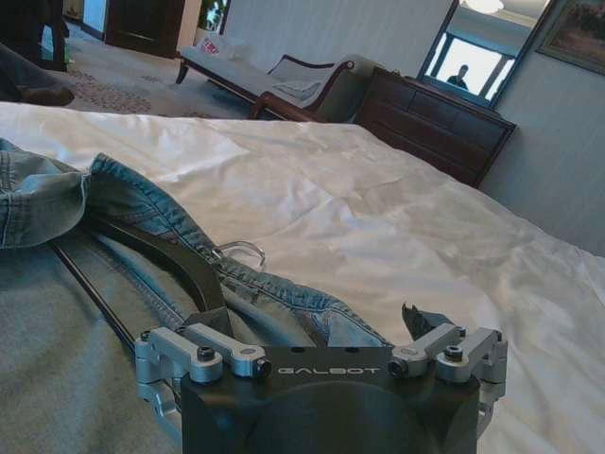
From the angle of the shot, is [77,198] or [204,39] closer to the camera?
[77,198]

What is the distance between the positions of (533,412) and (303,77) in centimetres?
369.5

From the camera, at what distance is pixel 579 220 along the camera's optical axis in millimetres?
2845

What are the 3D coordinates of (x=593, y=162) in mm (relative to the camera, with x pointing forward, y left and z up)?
(2723, -2195, 499)

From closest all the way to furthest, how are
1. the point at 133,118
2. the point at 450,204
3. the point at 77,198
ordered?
the point at 77,198 < the point at 133,118 < the point at 450,204

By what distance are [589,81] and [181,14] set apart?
14.400 feet

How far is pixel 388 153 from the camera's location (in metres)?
1.380

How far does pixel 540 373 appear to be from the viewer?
50.6 cm

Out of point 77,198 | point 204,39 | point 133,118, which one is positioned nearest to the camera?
point 77,198

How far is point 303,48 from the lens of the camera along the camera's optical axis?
146.97 inches

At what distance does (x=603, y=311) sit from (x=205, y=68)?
3546 millimetres

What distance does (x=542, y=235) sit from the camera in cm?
127.8

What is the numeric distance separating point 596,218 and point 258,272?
3265mm

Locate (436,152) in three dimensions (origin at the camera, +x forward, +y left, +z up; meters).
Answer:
(2.834, -1.062, 0.589)

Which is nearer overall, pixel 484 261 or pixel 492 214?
pixel 484 261

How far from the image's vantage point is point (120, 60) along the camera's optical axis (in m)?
3.780

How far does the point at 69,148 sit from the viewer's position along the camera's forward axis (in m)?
0.577

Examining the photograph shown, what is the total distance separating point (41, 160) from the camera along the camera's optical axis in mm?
435

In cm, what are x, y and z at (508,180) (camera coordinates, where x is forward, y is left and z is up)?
(303.7, -173.7, 40.6)

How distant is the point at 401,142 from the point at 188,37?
3499 mm

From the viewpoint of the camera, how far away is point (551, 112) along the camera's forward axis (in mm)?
2788

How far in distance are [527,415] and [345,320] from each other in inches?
10.38
